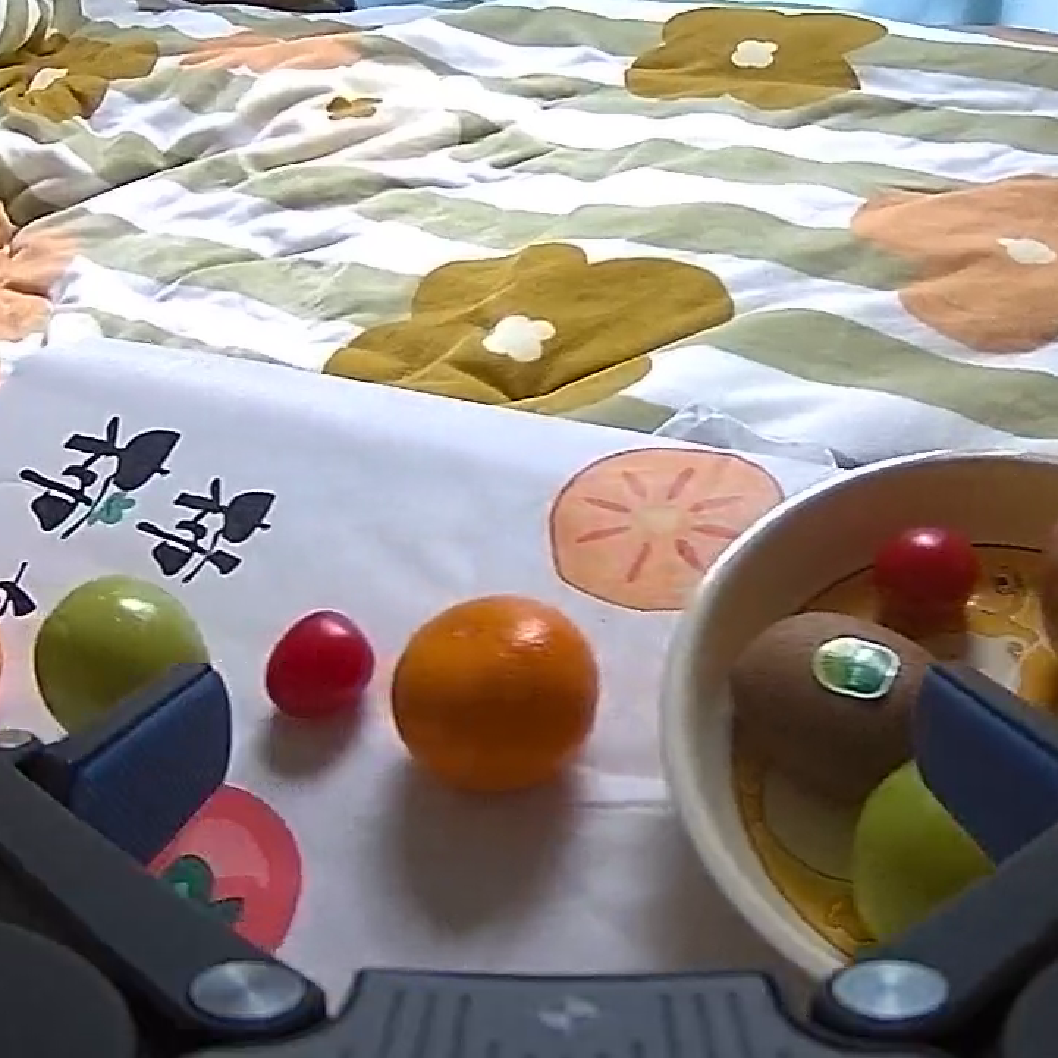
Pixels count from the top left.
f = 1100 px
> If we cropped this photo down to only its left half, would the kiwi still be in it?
no
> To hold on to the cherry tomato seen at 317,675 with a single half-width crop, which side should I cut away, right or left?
right
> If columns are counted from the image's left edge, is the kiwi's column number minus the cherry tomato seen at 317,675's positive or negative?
positive
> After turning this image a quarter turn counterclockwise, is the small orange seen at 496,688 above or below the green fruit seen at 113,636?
above
